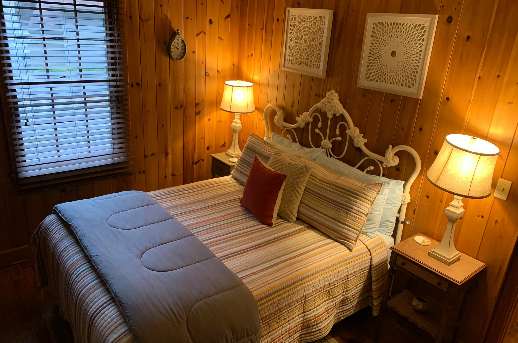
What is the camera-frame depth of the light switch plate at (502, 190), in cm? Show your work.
Edges: (505, 179), (499, 198)
Actual size across the view ≈ 11.0 cm
Size in the image = √((505 − 499)² + (198 − 179)²) = 20 px
Focal length ≈ 380 px
Depth = focal length × actual size / size in the image = 380 × 11.0 / 20 = 209.0 cm
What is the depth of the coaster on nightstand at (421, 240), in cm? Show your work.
Edges: (414, 237), (431, 243)
Actual size across the view ≈ 11.4 cm
Size in the image = √((431 − 414)² + (243 − 237)²) = 18 px
Depth = focal length × actual size / size in the image = 380 × 11.4 / 18 = 240.7 cm
